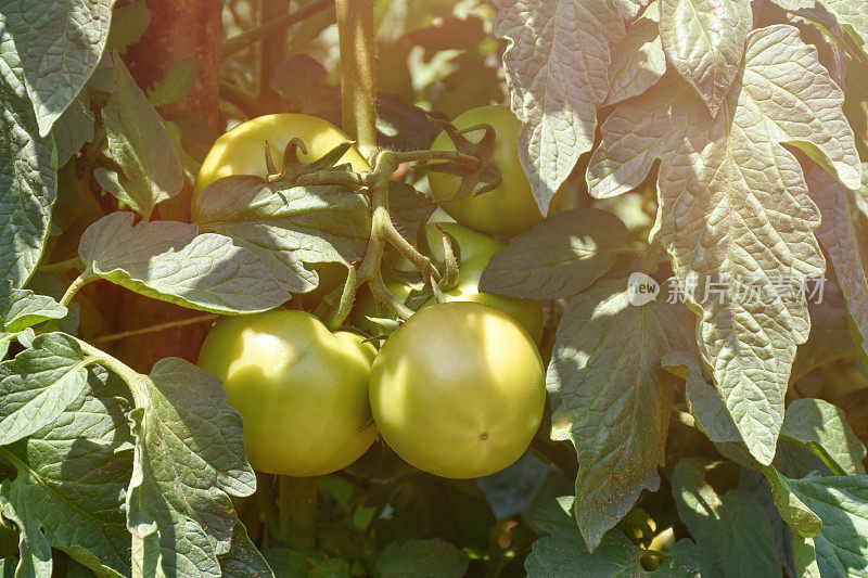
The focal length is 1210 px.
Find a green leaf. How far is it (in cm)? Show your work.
Position in the image: (613, 396)
Edges: (596, 546), (622, 279)
Size in pixels = √((622 - 596)² + (546 - 279)²) = 268 px
Actual size ≈ 10.2 cm
Distance = focal length · actual size / size in pixels = 1210 · 10.2 / 268 = 46.1 cm
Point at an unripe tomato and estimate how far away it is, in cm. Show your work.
Position in the image: (464, 285)
Edges: (360, 294), (540, 305)
Size in pixels = √((540 - 360)² + (305 - 294)²) = 180 px
Actual size ≈ 7.3 cm
Distance = focal length · actual size / size in pixels = 1210 · 7.3 / 180 = 49.1 cm
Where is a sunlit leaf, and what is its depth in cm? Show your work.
Position in the image: (738, 208)
Edges: (748, 36), (757, 459)
Size in pixels = √((757 - 748)² + (459 - 36)²) = 423 px
Actual size ≈ 15.5 cm
Distance = focal length · actual size / size in pixels = 1210 · 15.5 / 423 = 44.3 cm
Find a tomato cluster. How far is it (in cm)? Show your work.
Position in the image: (420, 367)
Edges: (348, 464), (459, 116)
Size in pixels = √((459 - 348)² + (464 - 116)²) = 365 px
Actual size ≈ 13.2 cm
Distance = focal length · actual size / size in pixels = 1210 · 13.2 / 365 = 43.8 cm
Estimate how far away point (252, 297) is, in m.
0.42
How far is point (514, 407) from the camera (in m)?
0.43
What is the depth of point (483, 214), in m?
0.50
